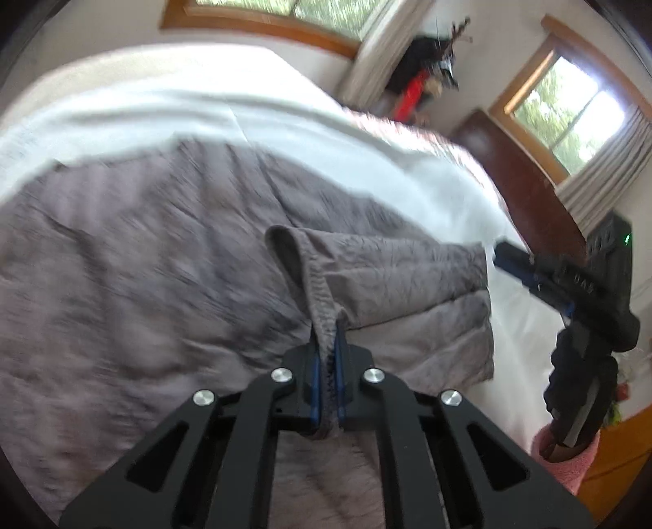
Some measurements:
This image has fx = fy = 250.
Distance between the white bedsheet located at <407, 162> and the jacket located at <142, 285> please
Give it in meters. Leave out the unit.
0.43
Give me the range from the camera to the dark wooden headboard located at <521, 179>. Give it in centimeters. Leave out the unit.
167
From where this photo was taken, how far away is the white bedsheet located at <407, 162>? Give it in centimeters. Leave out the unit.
40
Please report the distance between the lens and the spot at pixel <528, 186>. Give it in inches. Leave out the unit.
65
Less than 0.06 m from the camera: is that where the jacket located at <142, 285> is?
nope
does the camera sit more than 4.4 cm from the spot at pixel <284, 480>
yep
